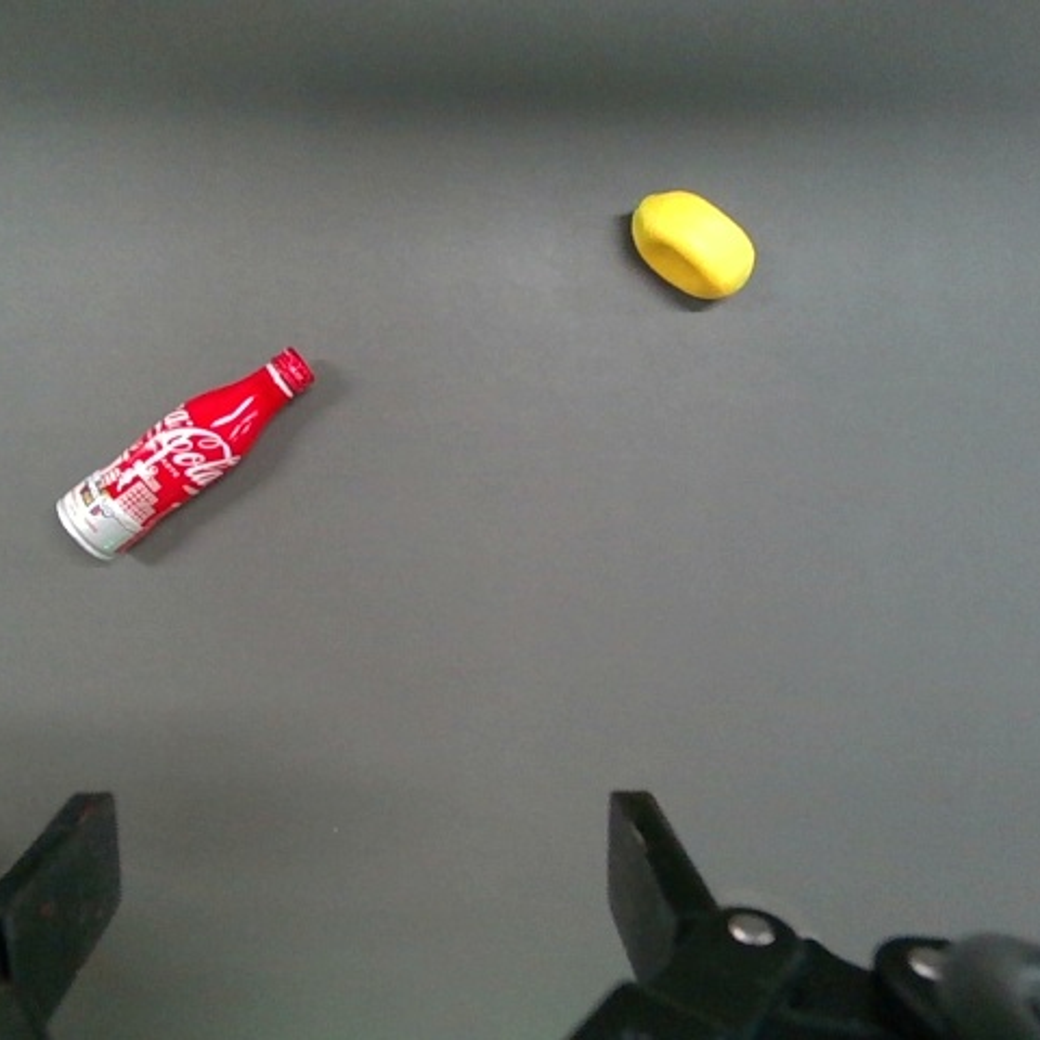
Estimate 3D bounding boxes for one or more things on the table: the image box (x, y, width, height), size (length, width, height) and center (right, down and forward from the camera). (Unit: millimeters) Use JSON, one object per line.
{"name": "yellow lemon", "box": [630, 191, 126, 108], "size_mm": [81, 48, 48], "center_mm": [107, -178, 567]}
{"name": "red coca-cola bottle", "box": [56, 349, 258, 212], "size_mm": [185, 50, 51], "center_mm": [-214, -46, 532]}

